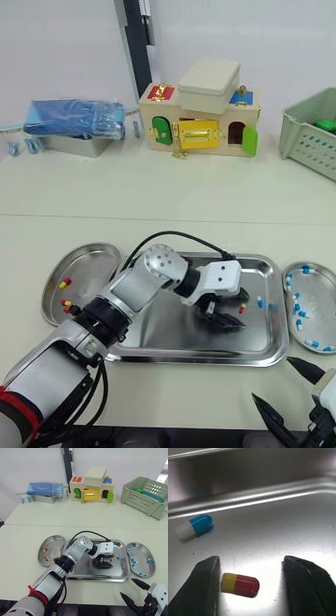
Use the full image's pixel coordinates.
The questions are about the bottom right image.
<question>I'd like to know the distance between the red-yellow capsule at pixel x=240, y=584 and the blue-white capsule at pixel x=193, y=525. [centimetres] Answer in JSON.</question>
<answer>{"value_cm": 4}</answer>
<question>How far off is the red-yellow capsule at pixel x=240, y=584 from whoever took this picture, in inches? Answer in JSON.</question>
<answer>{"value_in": 4}</answer>
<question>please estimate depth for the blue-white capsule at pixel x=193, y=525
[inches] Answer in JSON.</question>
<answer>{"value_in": 4}</answer>
